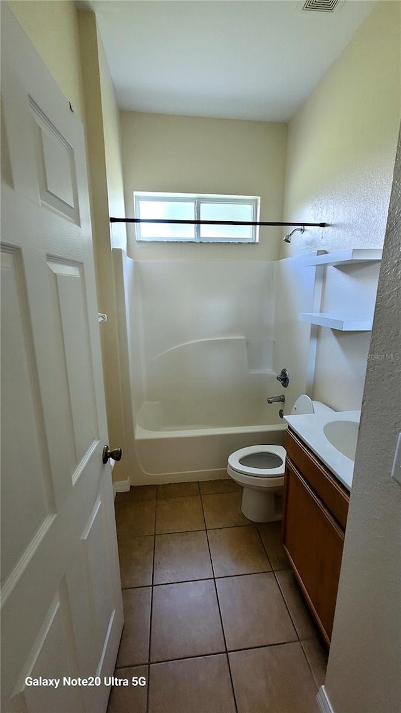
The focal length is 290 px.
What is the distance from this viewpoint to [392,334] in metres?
0.62

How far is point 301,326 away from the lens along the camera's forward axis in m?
2.18

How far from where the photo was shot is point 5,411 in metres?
0.49

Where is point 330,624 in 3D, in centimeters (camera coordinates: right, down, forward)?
(50, 103, 111)

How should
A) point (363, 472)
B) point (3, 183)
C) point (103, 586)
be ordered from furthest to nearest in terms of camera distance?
point (103, 586), point (363, 472), point (3, 183)

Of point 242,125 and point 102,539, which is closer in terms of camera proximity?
point 102,539

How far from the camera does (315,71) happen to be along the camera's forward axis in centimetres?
180

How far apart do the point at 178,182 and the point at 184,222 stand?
2.26ft

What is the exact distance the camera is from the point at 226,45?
1.61 metres

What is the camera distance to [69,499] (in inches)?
29.1

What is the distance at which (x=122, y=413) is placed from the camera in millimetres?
2039

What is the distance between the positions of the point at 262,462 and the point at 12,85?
208 cm

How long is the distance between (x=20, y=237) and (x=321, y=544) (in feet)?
4.58

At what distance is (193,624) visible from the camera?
130 centimetres

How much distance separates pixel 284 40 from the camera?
5.16ft

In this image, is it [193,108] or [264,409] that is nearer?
[193,108]

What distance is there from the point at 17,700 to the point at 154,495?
1.66 meters

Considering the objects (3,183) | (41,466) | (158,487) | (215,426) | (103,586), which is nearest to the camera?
(3,183)

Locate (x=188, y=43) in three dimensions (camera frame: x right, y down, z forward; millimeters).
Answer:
(-64, -1729, 1601)

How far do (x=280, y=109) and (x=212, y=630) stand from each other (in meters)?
3.27

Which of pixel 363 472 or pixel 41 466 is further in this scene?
pixel 363 472

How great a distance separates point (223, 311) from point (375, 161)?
156cm

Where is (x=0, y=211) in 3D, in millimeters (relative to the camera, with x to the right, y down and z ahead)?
(-325, -236, 471)
